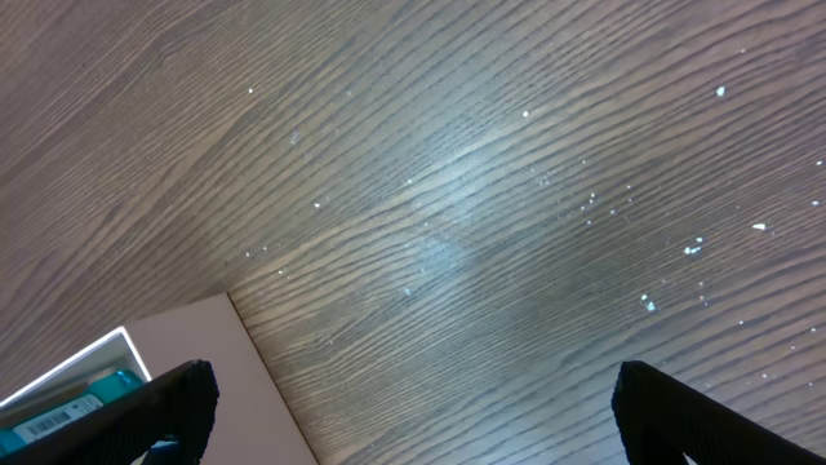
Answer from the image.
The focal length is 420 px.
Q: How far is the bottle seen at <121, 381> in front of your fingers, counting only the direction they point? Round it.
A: 21 centimetres forward.
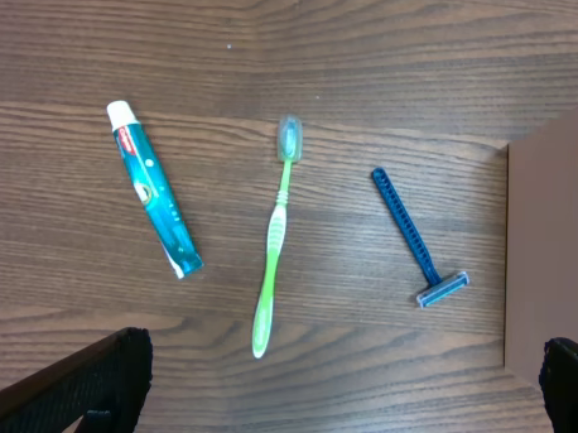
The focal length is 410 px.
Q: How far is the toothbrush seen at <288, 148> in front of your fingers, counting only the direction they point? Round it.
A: 23 centimetres forward.
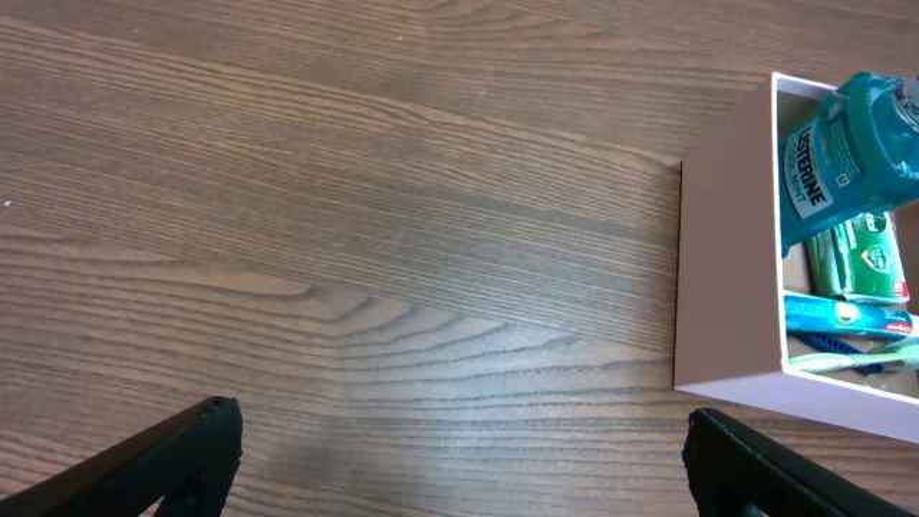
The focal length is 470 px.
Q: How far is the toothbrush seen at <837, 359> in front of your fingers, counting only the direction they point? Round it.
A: 19 centimetres forward.
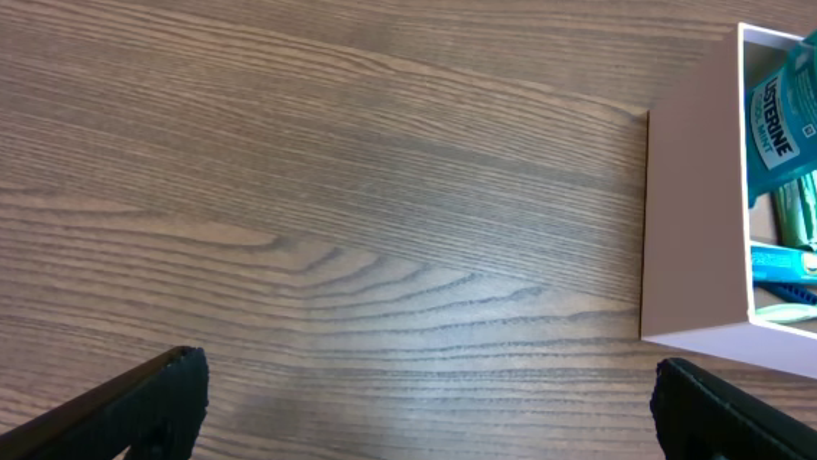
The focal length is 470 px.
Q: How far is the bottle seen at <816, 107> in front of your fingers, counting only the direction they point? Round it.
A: 17 centimetres forward.
